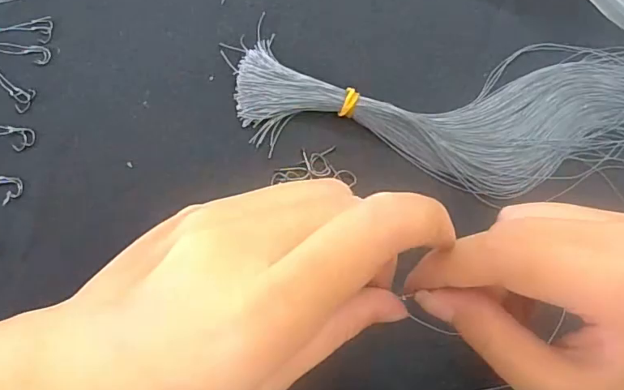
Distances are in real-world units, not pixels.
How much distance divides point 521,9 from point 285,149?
17.7 cm

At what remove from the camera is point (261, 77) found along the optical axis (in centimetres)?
22.7

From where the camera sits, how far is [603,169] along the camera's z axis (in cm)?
24.5

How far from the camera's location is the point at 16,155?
0.20 metres

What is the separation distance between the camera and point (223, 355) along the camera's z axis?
0.347ft

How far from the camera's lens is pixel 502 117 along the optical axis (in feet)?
0.80

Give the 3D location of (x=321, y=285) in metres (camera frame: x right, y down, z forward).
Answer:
(0.002, 0.020, 0.108)

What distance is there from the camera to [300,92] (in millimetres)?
225

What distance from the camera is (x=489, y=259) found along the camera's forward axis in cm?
13.9

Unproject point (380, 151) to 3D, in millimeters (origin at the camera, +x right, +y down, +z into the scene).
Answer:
(32, -20, 231)

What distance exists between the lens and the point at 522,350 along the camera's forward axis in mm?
139

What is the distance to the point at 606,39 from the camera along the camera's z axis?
0.907 feet

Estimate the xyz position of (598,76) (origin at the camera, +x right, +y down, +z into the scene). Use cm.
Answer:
(17.3, -7.3, 26.2)
